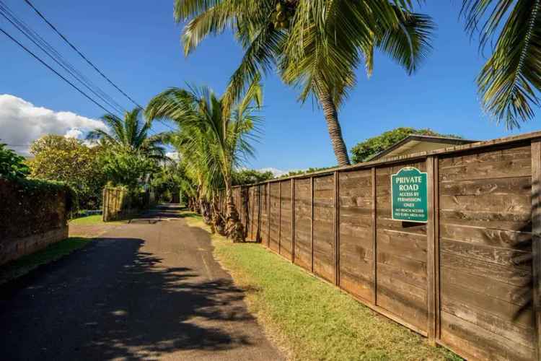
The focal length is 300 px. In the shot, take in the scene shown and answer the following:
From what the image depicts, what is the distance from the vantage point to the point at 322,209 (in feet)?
18.1

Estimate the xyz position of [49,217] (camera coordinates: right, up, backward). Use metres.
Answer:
(-6.40, -1.07, -8.81)

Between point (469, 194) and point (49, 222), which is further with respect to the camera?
point (49, 222)

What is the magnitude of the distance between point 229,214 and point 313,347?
25.6ft

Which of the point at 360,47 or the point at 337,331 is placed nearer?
the point at 337,331

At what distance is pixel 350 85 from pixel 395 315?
671cm

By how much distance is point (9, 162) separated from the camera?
6.84m

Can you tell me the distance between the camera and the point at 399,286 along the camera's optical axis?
11.7ft

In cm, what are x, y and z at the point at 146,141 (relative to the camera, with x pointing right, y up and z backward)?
(-1208, 382, -2958)

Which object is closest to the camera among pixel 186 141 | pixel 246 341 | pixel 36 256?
pixel 246 341

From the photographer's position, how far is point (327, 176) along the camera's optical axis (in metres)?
5.46

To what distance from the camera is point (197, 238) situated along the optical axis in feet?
36.4

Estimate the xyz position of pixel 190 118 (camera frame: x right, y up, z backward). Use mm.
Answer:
(-2695, 2110, -10297)

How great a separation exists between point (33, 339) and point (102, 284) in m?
2.09

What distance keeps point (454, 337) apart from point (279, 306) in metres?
2.10

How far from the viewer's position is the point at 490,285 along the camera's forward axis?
251 cm

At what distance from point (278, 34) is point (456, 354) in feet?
24.7

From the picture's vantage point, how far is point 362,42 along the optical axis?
3930 mm

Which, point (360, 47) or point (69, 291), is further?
point (69, 291)

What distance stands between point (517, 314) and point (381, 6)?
3378 millimetres

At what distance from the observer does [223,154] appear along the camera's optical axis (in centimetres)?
1032

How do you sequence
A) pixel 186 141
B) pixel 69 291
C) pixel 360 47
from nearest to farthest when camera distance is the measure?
pixel 360 47, pixel 69 291, pixel 186 141

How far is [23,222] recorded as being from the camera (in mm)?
7254
